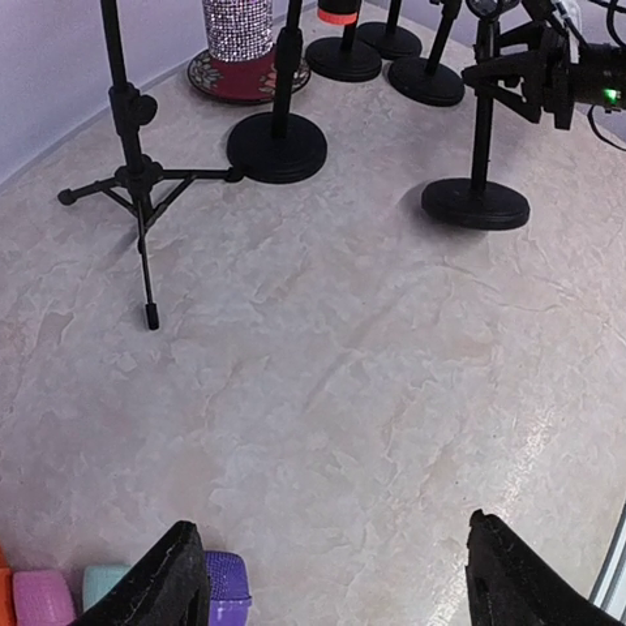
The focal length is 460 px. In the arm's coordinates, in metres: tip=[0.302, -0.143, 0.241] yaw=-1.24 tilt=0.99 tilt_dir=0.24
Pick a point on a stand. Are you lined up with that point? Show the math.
Stand: at (275, 146)
Going straight down, the gripper lands at: (291, 553)
Error right in the image ≈ -0.029 m
Error up in the image ≈ 0.384 m
Image right, in the arm's axes = (cos(yaw), sin(yaw)) = (cos(-1.24), sin(-1.24)) = (0.325, -0.946)
Image up, in the arm's axes = (-sin(yaw), cos(yaw)) = (0.946, 0.325)
Move = error right * image right + error up * image up = -0.029 * (0.325, -0.946) + 0.384 * (0.946, 0.325) = (0.354, 0.152) m
New position = tip + move = (0.302, -0.143) + (0.354, 0.152) = (0.656, 0.009) m
Length of the move = sqrt(0.354^2 + 0.152^2) = 0.385 m
Lined up (within 0.02 m)? 0.385 >= 0.02, so no
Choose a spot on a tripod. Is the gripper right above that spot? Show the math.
Tripod: at (134, 110)
Going straight down, the gripper lands at: (291, 553)
Error right in the image ≈ -0.125 m
Error up in the image ≈ 0.259 m
Image right, in the arm's axes = (cos(yaw), sin(yaw)) = (cos(-1.24), sin(-1.24)) = (0.325, -0.946)
Image up, in the arm's axes = (-sin(yaw), cos(yaw)) = (0.946, 0.325)
Move = error right * image right + error up * image up = -0.125 * (0.325, -0.946) + 0.259 * (0.946, 0.325) = (0.204, 0.202) m
New position = tip + move = (0.302, -0.143) + (0.204, 0.202) = (0.506, 0.059) m
Length of the move = sqrt(0.204^2 + 0.202^2) = 0.287 m
Lined up (within 0.02 m)? 0.287 >= 0.02, so no
